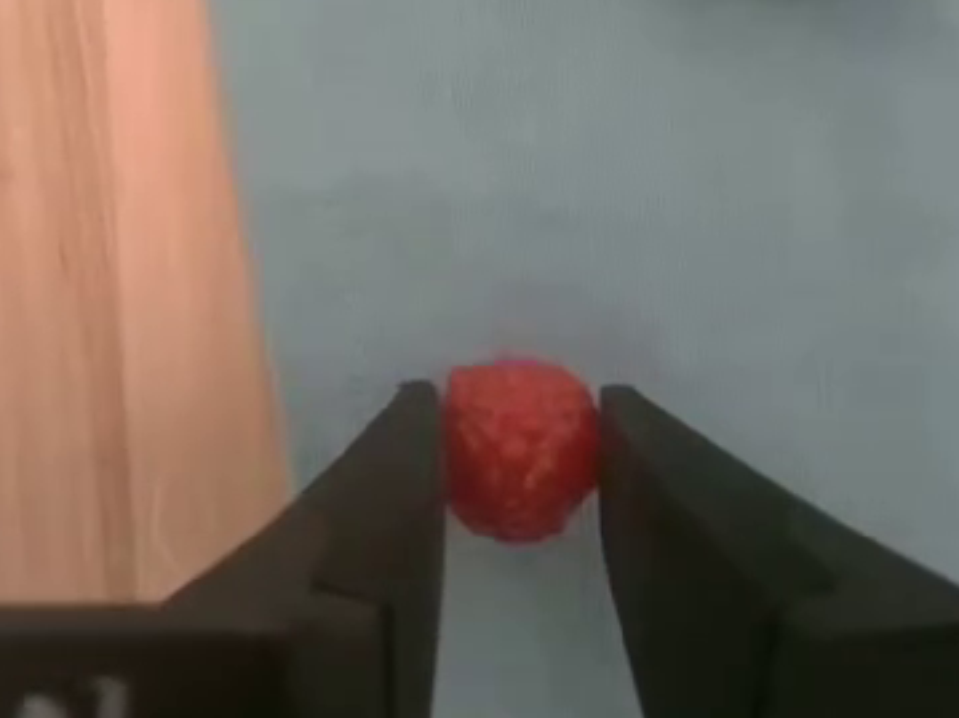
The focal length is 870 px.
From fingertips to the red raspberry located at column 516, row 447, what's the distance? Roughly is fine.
1 centimeter
